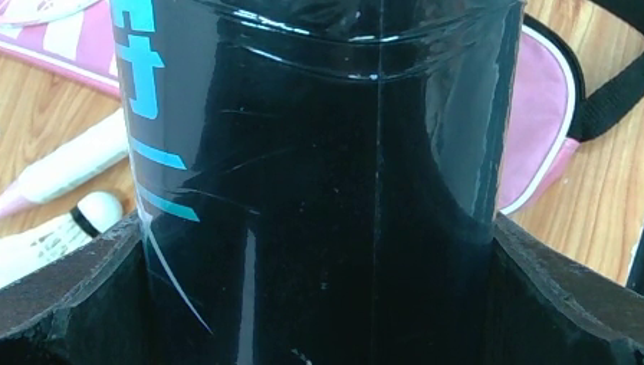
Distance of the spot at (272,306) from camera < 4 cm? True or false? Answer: false
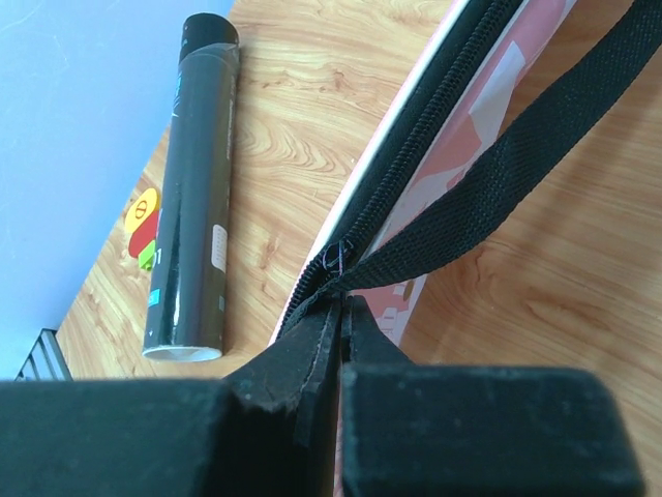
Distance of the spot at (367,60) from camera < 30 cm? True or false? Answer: false
